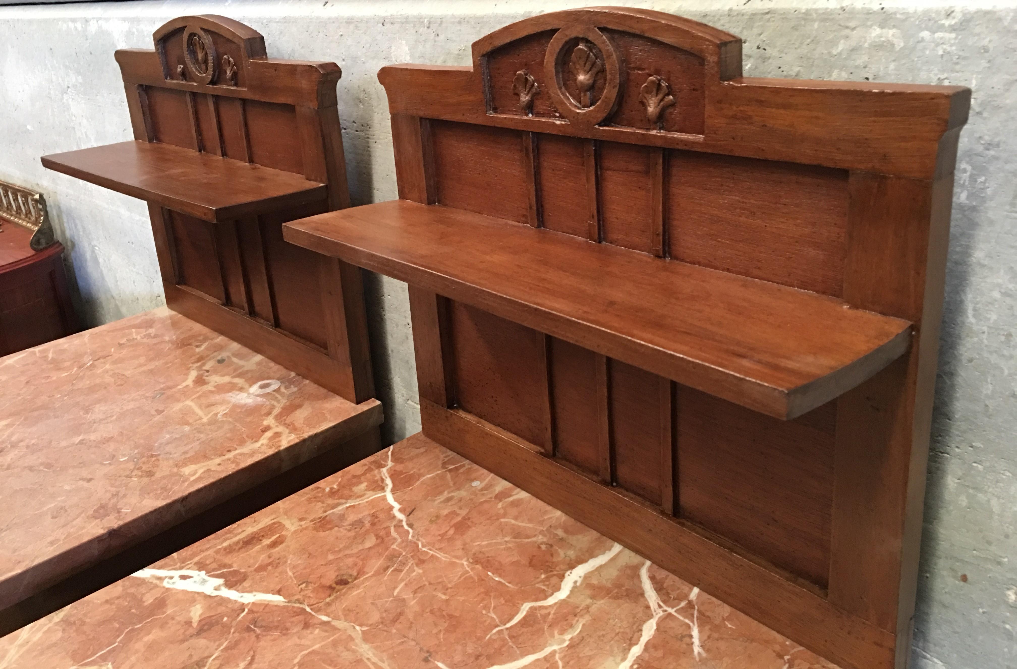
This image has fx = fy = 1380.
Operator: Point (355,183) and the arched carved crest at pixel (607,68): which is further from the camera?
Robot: Point (355,183) is further away.
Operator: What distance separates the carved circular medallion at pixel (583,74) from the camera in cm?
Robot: 101.5 cm.
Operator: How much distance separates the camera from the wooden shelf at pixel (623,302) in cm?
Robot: About 94.3 cm.
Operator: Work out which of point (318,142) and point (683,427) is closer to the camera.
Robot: Point (683,427) is closer to the camera.
